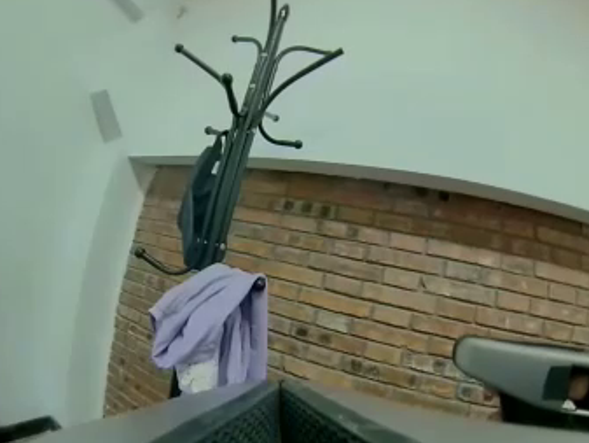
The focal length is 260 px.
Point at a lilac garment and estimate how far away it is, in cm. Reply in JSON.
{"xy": [210, 317], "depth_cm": 37.8}
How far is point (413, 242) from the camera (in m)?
0.753
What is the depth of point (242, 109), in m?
0.499
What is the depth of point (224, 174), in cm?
50.3
